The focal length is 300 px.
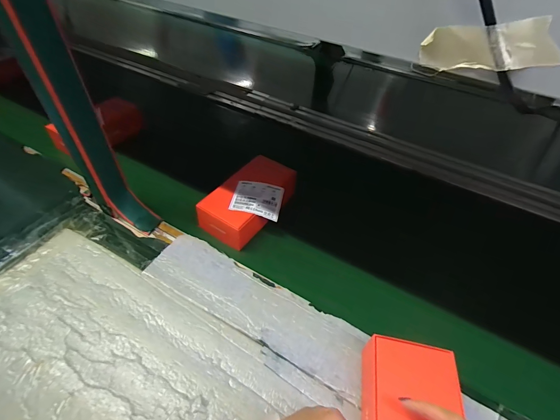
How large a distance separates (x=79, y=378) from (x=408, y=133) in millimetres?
809

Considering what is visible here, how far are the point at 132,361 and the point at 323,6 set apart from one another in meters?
0.73

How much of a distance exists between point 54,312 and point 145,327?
0.12 metres

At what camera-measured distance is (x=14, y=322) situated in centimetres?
38.3

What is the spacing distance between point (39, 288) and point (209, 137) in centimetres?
70.3

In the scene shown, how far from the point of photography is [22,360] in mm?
362

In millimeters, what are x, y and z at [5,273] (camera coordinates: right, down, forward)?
(-387, 89, 422)

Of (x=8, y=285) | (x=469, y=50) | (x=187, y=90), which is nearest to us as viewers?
(x=469, y=50)

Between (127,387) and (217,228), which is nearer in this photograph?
(127,387)

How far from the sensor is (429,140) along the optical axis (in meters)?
0.76

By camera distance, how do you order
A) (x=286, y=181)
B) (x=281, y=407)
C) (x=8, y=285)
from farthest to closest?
1. (x=286, y=181)
2. (x=8, y=285)
3. (x=281, y=407)

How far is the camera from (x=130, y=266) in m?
0.46

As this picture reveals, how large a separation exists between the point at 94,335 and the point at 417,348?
1.304 ft

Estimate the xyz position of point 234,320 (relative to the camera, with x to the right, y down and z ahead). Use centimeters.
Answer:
(-6.3, 15.1, 41.6)

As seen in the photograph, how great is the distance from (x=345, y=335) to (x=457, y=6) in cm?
37.4

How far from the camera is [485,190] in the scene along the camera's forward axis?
0.62 meters

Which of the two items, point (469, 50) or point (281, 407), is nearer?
point (469, 50)

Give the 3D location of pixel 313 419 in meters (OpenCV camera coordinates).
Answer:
(0.031, 0.194, 0.284)

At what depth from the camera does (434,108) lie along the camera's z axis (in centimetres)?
73.3

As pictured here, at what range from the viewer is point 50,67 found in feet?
1.19

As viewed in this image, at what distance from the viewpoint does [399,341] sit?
1.178 ft

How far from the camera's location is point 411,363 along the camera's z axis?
1.126 feet
